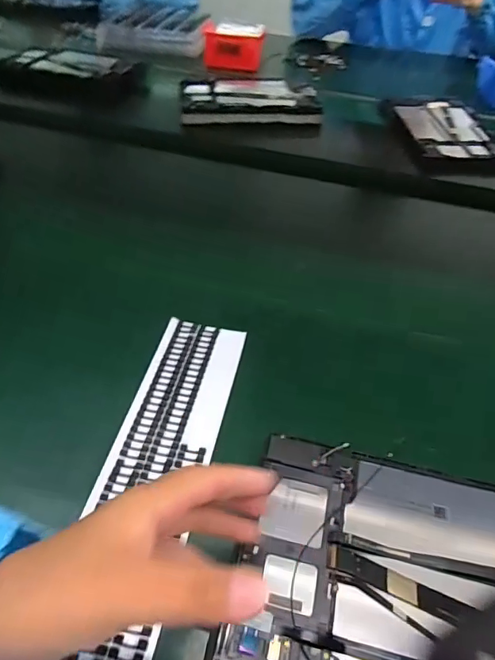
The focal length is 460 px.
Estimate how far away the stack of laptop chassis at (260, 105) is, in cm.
83.5
